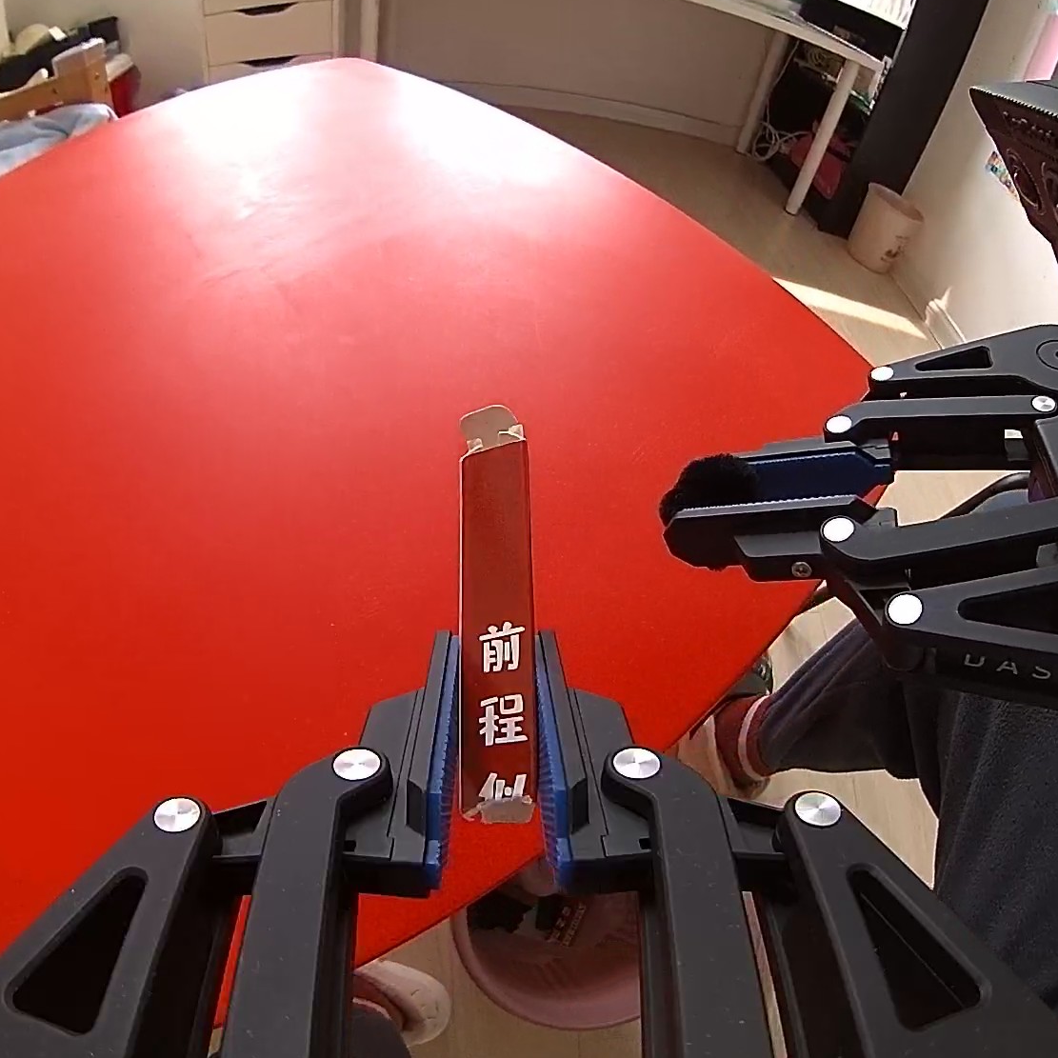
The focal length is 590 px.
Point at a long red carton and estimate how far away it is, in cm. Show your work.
Pixel: (495, 588)
Opposite edges: (459, 614), (534, 615)
Span in the image = sqrt((534 - 459)^2 + (615 - 614)^2) = 75 px
True span: about 1.5 cm
Depth = focal length * true span / span in the image = 590 * 1.5 / 75 = 11.8 cm
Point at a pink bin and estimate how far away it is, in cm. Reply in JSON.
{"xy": [546, 960], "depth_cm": 45.5}
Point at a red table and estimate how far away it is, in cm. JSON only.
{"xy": [184, 360], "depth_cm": 24.4}
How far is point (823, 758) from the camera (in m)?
0.375
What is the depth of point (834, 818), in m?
0.062
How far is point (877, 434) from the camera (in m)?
0.135
